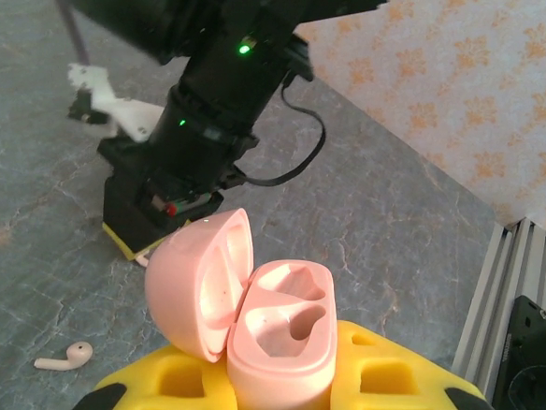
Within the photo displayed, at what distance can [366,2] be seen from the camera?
0.171 metres

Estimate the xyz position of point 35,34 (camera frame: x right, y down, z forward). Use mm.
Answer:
(-296, -213, 462)

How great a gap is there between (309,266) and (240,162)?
0.357 metres

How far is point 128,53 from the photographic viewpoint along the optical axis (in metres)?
0.508

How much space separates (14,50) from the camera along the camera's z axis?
430mm

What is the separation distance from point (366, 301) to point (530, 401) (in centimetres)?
18.9

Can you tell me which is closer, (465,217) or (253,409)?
(253,409)

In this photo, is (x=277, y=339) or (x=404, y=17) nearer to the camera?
(x=277, y=339)

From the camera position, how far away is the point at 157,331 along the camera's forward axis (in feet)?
0.917

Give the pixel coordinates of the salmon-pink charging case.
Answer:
(280, 334)

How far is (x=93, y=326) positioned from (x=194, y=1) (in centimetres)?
22.7

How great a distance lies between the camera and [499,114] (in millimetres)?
586

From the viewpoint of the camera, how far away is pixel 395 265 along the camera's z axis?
1.396 ft

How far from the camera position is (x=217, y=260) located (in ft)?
0.248

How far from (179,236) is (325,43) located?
0.721m

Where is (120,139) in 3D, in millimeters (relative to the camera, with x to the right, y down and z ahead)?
(-101, -44, 244)

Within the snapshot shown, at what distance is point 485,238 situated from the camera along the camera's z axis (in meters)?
0.534

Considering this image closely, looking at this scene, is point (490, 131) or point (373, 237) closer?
point (373, 237)
